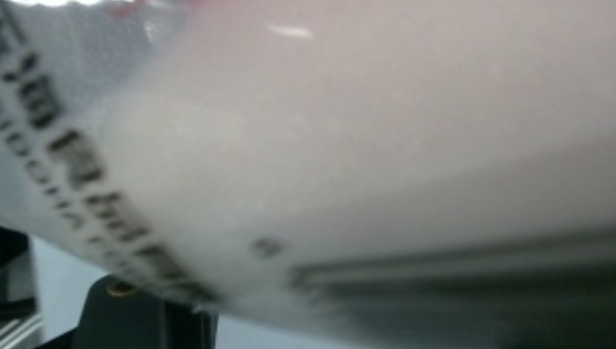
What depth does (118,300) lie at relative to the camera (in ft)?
0.212

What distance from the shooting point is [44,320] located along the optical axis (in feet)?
0.673

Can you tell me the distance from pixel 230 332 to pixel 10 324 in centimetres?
125.9

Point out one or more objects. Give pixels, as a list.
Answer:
- bag (391, 104)

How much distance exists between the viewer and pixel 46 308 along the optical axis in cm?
20.9

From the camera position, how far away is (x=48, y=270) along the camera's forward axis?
0.224 metres

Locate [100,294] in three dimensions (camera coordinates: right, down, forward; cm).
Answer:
(-3.3, 1.9, 6.5)

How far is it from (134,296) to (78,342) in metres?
0.012

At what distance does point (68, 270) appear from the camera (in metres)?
0.219

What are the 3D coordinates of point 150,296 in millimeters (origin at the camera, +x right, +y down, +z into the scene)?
(-25, 20, 67)

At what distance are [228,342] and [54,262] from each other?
128mm

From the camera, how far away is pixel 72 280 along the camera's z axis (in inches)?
8.42

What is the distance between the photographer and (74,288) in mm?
210

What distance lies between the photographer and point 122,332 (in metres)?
0.059
